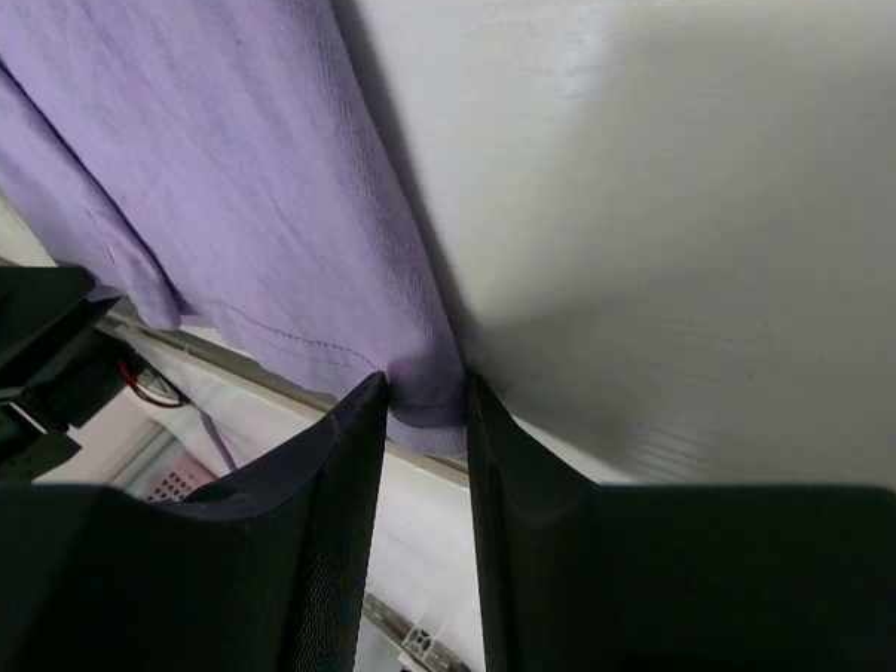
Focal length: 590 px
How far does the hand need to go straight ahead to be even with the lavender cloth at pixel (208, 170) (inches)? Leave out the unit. 1.4
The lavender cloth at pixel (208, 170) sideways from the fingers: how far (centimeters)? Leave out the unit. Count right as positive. -5.2
